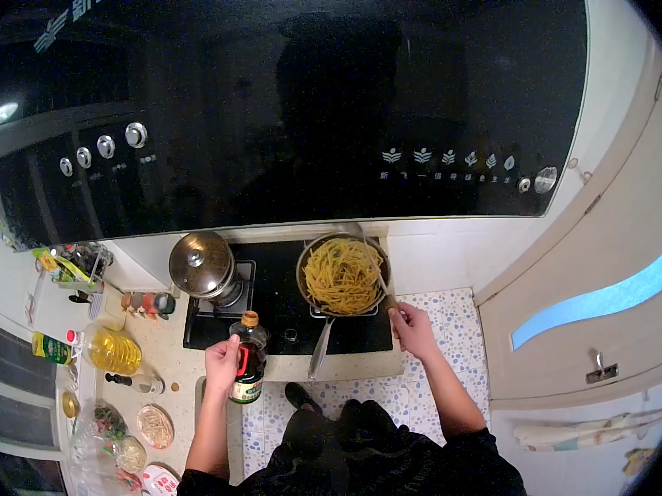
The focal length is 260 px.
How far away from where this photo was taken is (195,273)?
0.758m

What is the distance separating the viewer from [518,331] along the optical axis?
1.124 metres

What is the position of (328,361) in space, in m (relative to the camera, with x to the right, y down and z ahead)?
(-0.006, 0.377, 0.796)

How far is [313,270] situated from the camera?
842mm

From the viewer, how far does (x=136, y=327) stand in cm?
83.1

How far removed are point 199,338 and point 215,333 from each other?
0.069 metres

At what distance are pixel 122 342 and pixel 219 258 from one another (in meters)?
0.540

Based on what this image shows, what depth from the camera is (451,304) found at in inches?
66.77

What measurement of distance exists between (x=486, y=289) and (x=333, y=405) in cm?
132.0

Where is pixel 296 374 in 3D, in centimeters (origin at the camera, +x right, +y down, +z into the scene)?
(-10.9, 41.9, 76.5)

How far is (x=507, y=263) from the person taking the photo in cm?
132.5

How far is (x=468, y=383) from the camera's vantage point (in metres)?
1.381

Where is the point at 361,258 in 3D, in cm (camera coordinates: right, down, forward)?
(10.4, 3.4, 86.2)

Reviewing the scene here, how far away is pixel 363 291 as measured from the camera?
0.811 m

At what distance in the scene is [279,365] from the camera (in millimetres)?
778

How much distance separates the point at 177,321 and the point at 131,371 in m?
0.310
